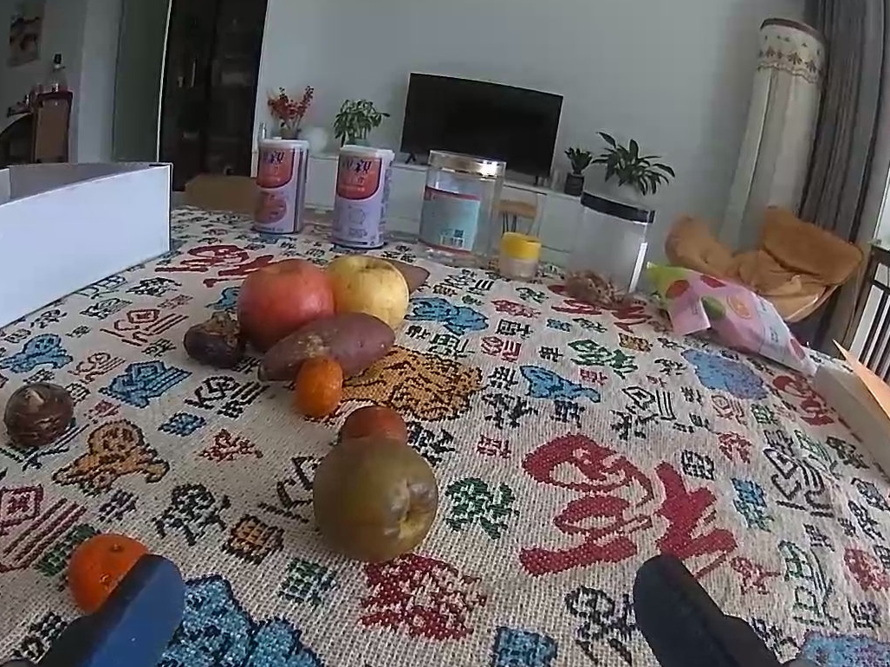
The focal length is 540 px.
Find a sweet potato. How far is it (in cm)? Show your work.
Pixel: (355, 338)
Edge pixels: (269, 349), (394, 341)
Apparent size = sqrt((394 - 269)^2 + (349 - 341)^2) = 125 px
Actual size ≈ 7.8 cm
Depth = focal length * actual size / apparent size = 540 * 7.8 / 125 = 33.7 cm
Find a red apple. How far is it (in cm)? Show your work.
Pixel: (283, 294)
Edge pixels: (239, 322), (326, 275)
Apparent size = sqrt((326 - 239)^2 + (322 - 275)^2) = 99 px
Actual size ≈ 6.5 cm
Depth = focal length * actual size / apparent size = 540 * 6.5 / 99 = 35.5 cm
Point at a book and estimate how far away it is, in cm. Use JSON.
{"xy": [841, 389], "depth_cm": 40.1}
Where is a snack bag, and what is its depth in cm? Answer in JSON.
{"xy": [702, 303], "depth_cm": 48.3}
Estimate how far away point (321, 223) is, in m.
0.710
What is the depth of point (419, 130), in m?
2.768
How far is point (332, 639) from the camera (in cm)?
17.2
